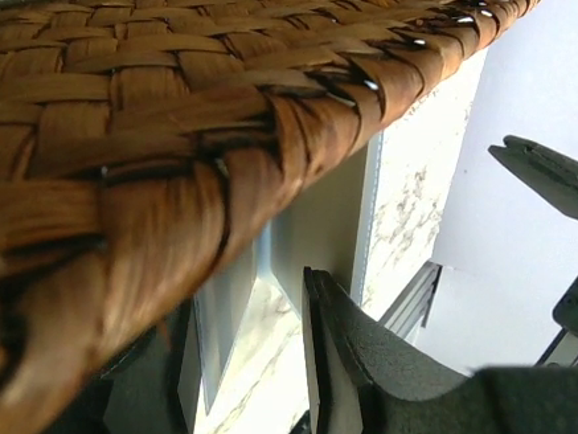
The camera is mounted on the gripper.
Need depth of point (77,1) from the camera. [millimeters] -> 98
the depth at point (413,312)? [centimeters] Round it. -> 60
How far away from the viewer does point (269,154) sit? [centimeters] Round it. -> 4
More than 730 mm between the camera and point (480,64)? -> No
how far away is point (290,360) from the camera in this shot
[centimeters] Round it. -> 29
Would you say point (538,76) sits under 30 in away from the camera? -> Yes
